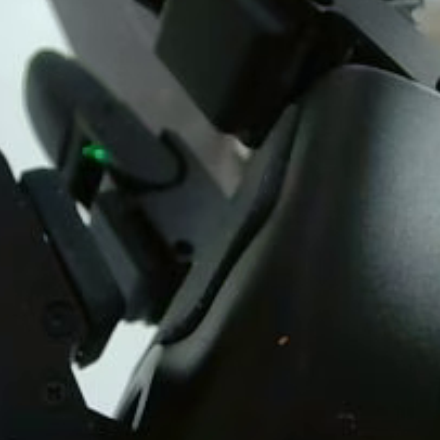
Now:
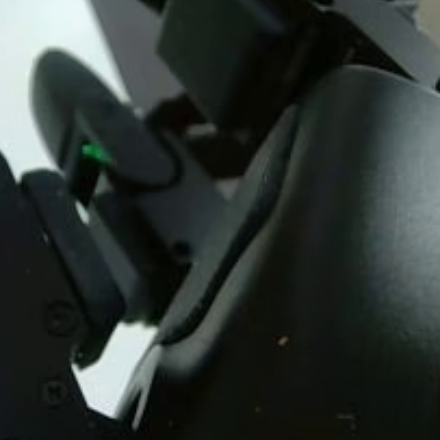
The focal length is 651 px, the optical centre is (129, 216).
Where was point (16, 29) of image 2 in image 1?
out of view
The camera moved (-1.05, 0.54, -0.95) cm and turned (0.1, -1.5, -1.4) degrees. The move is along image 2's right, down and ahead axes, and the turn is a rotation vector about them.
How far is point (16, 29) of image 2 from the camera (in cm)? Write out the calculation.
Match in image 1: out of view, so can't triangulate
Estimated depth ≈ 41.5 cm
